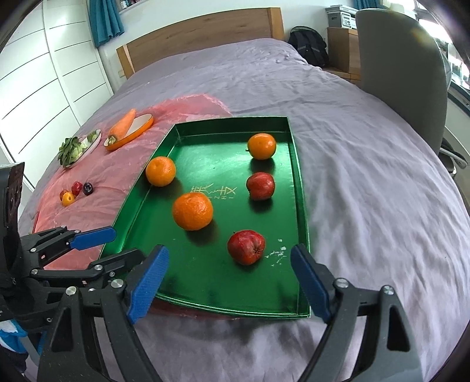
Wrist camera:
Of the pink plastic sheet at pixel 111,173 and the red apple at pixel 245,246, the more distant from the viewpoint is the pink plastic sheet.
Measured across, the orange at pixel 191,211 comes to 43 mm.
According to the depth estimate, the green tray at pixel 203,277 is 165 mm from the camera.
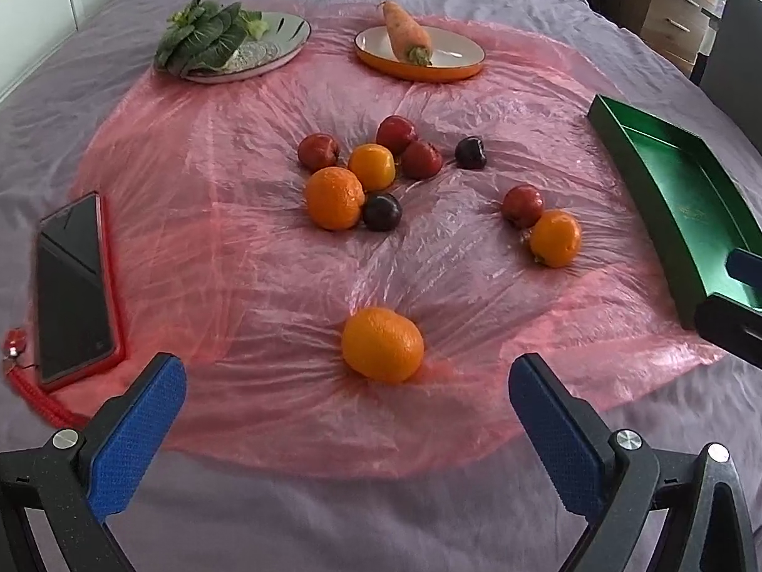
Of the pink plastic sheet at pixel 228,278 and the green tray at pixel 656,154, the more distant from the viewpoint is the green tray.
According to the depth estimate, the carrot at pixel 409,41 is 399 mm from the camera.
